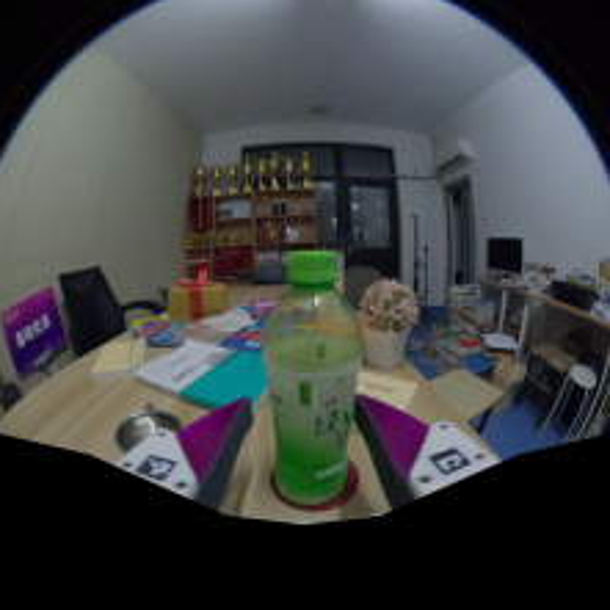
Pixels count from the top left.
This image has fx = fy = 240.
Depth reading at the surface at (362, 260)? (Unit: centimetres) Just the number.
341
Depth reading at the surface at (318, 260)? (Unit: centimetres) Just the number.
11
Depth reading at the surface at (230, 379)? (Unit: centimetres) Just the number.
37
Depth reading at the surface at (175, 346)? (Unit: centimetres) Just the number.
51
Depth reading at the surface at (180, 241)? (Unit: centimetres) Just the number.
289
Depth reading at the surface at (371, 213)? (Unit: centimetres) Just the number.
327
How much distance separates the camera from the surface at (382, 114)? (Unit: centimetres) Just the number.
248
